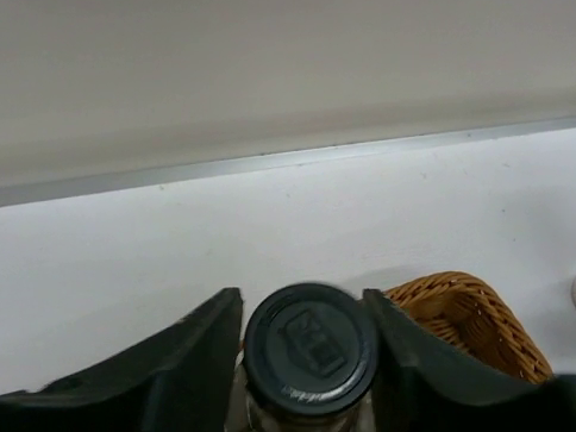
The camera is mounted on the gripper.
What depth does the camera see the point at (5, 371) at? 349 millimeters.
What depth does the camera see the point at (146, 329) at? 368 millimeters.
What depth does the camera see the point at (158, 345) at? 96 millimeters.
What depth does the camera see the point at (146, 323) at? 370 millimeters.
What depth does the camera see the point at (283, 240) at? 412 millimeters.
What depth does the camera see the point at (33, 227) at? 417 millimeters.
